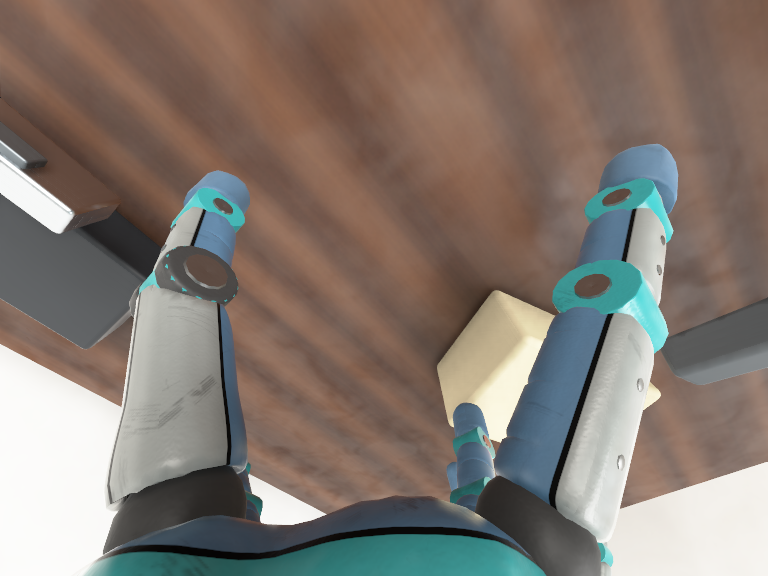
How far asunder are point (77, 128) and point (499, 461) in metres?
0.24

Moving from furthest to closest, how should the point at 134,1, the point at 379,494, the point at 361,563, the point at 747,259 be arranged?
the point at 379,494 > the point at 747,259 > the point at 134,1 > the point at 361,563

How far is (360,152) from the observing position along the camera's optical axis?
0.512ft

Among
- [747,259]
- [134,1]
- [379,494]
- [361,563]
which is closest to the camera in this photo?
[361,563]

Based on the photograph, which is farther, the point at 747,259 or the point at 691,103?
the point at 747,259

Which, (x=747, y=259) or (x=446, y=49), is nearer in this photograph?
(x=446, y=49)

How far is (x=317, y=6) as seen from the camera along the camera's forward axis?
128mm

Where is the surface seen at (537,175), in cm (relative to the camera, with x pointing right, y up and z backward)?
(8.6, 6.3, -16.1)

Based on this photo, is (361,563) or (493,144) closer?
(361,563)

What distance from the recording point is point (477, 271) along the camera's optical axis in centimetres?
19.0

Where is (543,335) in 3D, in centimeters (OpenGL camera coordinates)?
(8.8, -2.6, -15.9)

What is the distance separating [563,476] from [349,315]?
0.18 m

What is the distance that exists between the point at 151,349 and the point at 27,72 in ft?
0.66

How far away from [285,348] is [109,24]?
0.644ft

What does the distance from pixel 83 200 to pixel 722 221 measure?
0.32 meters

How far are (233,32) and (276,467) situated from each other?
35.0 cm

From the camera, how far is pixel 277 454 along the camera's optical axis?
289mm

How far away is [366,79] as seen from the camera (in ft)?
0.46

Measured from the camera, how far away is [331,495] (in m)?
0.33

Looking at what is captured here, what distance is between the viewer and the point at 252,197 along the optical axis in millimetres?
168

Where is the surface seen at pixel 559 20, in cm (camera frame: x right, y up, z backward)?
(7.9, 12.0, -13.0)

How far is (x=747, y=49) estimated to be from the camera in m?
0.13

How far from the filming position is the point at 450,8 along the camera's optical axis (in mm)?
128
